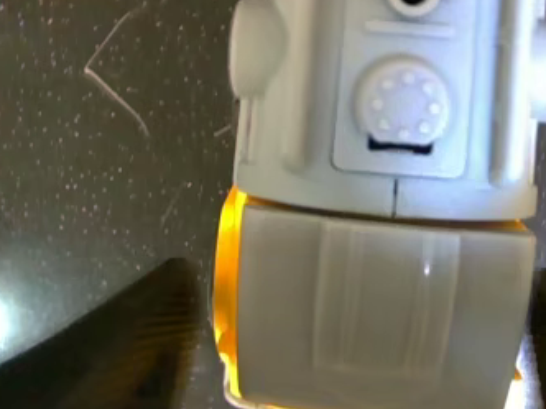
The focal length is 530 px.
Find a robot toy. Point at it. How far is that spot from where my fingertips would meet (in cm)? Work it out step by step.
Where the fingertips would meet: pixel (333, 330), depth: about 9.6 cm
Robot toy: pixel (393, 117), depth: about 6.9 cm
Ahead = object depth - fingertip depth = 6.9 - 9.6 = -2.7 cm
Right of the fingertips: about 0.8 cm
Down from the fingertips: about -3.8 cm
Total distance = sqrt(ahead^2 + right^2 + down^2) = sqrt((-2.7)^2 + 0.8^2 + (-3.8)^2) = 4.7 cm
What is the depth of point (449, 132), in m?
0.070
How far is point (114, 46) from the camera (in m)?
0.140
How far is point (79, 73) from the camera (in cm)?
14.0
